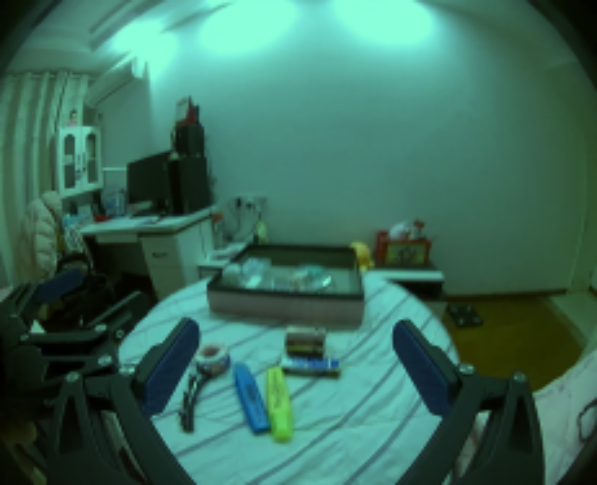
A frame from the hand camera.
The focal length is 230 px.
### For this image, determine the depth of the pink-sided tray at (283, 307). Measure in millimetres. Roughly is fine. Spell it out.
three hundred seventy-eight millimetres

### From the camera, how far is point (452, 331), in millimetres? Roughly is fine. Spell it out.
one thousand two hundred fourteen millimetres

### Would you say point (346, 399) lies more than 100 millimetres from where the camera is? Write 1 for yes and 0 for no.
1

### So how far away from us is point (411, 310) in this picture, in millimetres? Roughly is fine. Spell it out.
three hundred eighty millimetres

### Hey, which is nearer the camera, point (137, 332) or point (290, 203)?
point (137, 332)

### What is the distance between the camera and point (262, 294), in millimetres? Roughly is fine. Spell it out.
three hundred seventy-eight millimetres

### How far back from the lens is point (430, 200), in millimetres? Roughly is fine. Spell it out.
one thousand three hundred fourteen millimetres

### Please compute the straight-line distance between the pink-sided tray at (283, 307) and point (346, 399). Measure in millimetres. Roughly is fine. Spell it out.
one hundred eighty-nine millimetres

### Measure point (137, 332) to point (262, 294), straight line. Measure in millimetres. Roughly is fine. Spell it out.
two hundred forty-three millimetres

